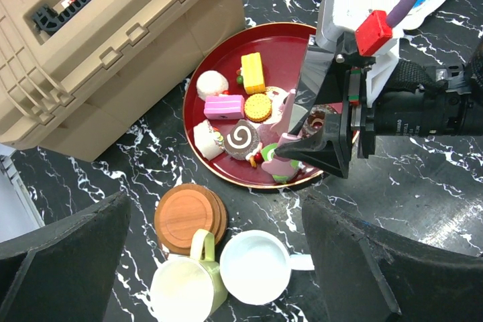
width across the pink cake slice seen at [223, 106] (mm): 40
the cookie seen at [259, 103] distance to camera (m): 0.492
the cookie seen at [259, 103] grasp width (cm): 4.6
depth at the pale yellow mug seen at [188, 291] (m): 0.350
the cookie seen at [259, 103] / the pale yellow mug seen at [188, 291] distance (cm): 31.1
